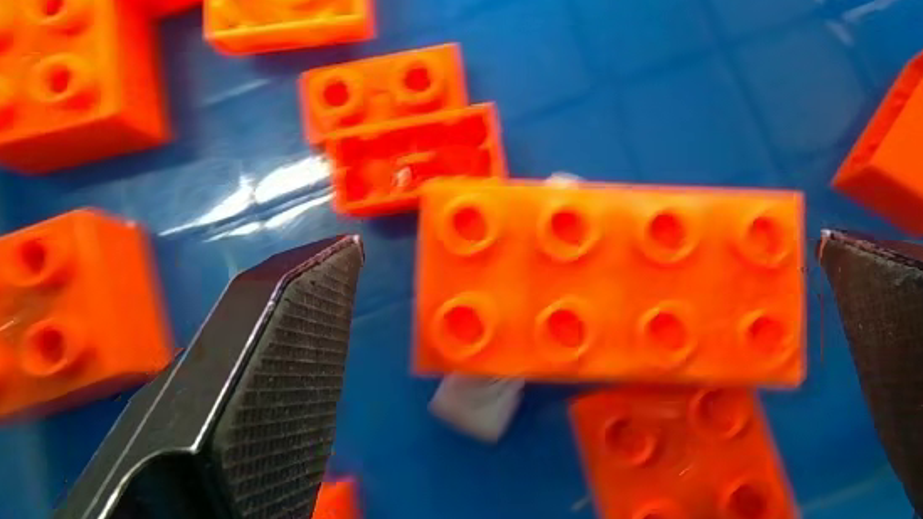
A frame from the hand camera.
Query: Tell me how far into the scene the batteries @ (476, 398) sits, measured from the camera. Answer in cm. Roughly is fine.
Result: About 11 cm.
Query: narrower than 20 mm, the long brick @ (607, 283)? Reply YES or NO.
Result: NO
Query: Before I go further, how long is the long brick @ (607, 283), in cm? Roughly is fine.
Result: Looks like 6 cm.
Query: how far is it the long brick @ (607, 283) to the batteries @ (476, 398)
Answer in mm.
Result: ~31 mm
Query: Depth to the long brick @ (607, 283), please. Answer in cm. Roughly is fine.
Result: The long brick @ (607, 283) sits about 10 cm away.
